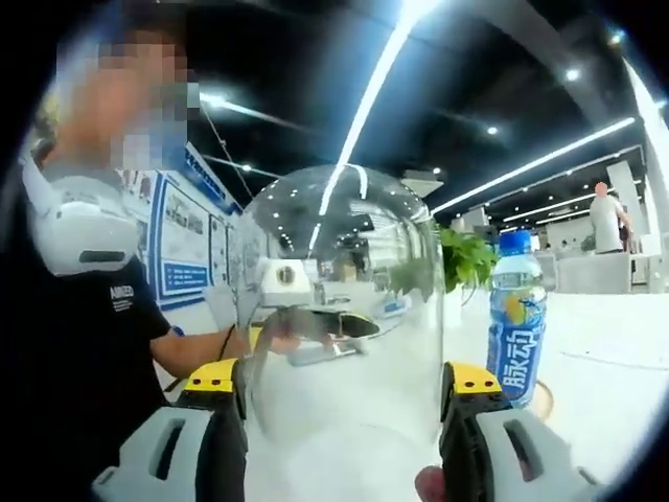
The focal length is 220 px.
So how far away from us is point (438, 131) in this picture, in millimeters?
It's roughly 2539 mm from the lens.

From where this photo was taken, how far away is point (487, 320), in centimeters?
It's roughly 59.4 cm from the lens.

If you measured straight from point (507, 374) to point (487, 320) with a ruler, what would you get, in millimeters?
They're about 528 mm apart.

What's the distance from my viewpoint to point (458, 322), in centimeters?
The depth is 63.4 cm.

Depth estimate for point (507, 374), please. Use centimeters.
That's 16.3 cm.

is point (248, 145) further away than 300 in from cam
No.

